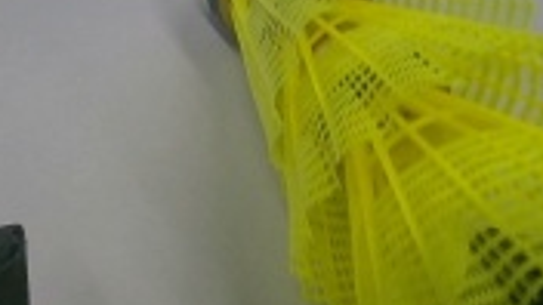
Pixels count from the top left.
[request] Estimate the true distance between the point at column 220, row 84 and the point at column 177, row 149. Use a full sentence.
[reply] The point at column 177, row 149 lies at a distance from the point at column 220, row 84 of about 0.025m.
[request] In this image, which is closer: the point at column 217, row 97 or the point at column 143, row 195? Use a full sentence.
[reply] From the camera's viewpoint, the closer of the point at column 217, row 97 and the point at column 143, row 195 is the point at column 143, row 195.
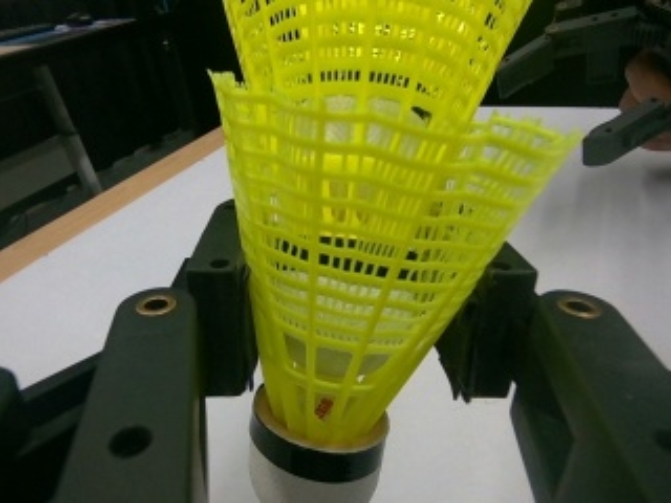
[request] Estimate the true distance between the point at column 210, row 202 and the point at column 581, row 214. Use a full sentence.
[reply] The point at column 581, row 214 lies at a distance from the point at column 210, row 202 of about 0.301m.
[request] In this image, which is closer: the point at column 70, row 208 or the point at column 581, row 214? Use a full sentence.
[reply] From the camera's viewpoint, the closer of the point at column 70, row 208 and the point at column 581, row 214 is the point at column 581, row 214.
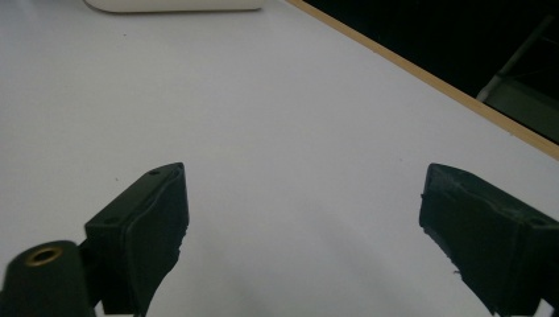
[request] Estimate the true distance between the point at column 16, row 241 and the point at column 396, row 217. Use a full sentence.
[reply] The point at column 396, row 217 lies at a distance from the point at column 16, row 241 of about 0.216m.
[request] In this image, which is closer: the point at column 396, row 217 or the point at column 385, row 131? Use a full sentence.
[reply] From the camera's viewpoint, the closer of the point at column 396, row 217 and the point at column 385, row 131 is the point at column 396, row 217.
